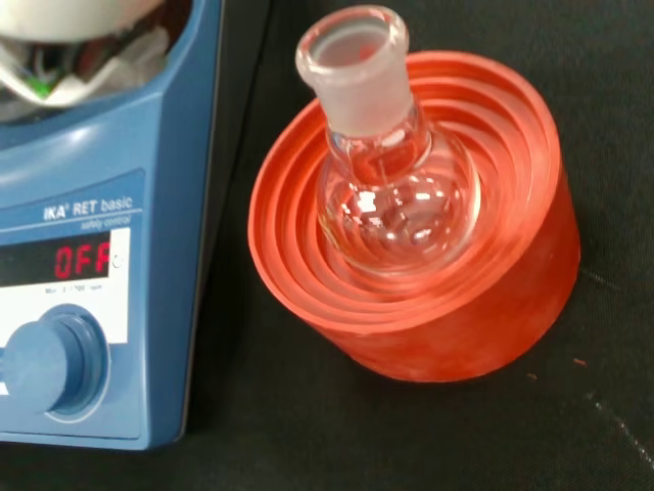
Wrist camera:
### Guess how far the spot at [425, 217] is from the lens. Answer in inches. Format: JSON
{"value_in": 7.1}

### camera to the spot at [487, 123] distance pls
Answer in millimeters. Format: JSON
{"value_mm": 186}

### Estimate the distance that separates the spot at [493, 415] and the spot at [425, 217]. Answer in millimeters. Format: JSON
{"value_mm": 62}

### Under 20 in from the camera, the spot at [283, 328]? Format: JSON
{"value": true}

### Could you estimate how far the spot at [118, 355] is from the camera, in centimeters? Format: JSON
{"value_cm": 20.9}

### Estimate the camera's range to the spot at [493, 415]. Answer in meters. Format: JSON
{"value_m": 0.185}

